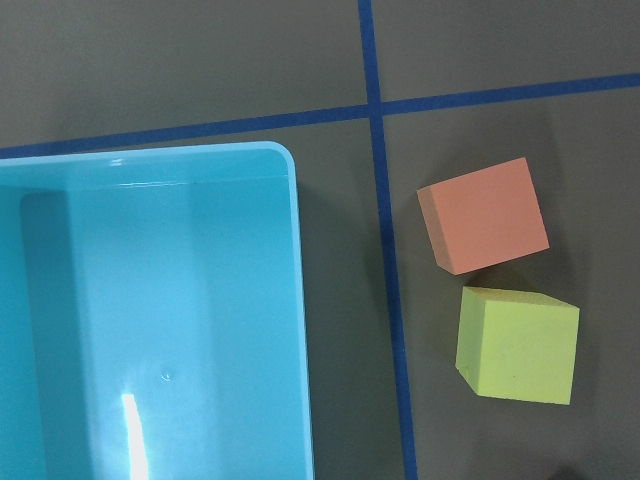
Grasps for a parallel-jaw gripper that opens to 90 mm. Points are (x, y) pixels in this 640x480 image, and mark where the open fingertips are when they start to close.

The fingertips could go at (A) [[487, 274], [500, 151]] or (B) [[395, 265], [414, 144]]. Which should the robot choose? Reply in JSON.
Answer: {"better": "A", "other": "slips"}

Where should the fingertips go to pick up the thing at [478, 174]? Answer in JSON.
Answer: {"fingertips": [[465, 279], [485, 154]]}

